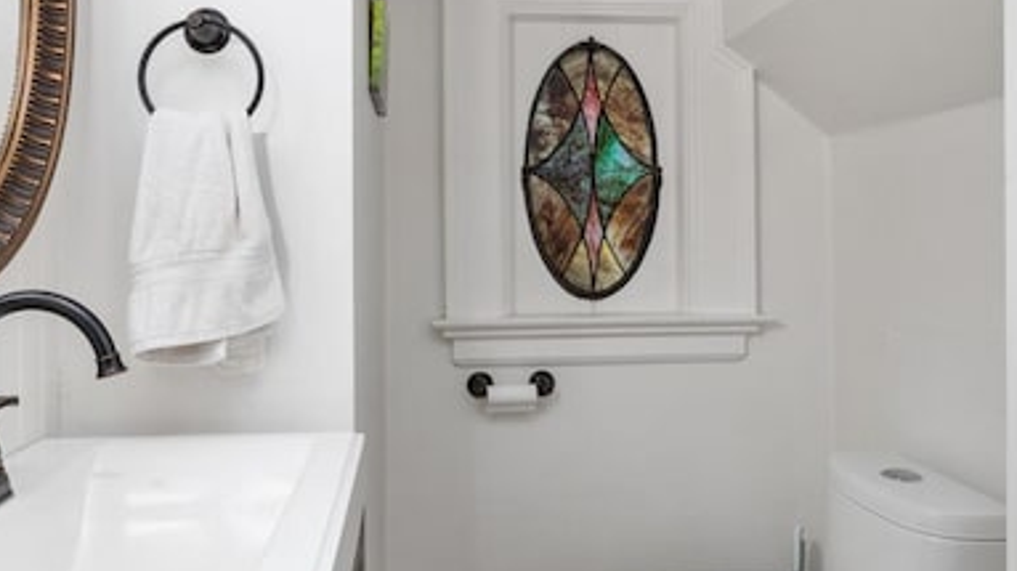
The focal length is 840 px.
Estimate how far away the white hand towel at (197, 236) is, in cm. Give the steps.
Edges: (207, 111), (206, 364)
True size ≈ 35.0 cm
Apparent size = √((207 − 206)² + (364 − 111)²) = 253 px
Distance = focal length × true size / apparent size = 840 × 35.0 / 253 = 116.2 cm
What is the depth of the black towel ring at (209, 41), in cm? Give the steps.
Edges: (136, 69), (266, 69)
True size ≈ 19.3 cm
Apparent size = 266 − 136 = 130 px
Distance = focal length × true size / apparent size = 840 × 19.3 / 130 = 124.7 cm
